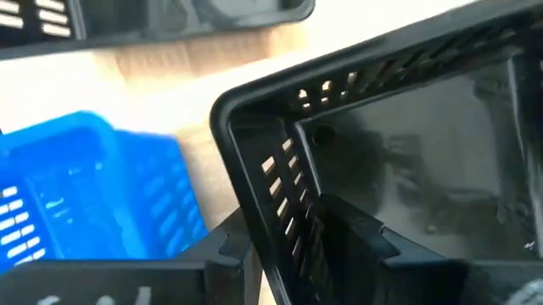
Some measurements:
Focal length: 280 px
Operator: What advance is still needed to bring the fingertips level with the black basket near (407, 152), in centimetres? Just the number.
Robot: 2.1
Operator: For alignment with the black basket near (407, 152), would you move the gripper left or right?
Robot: right
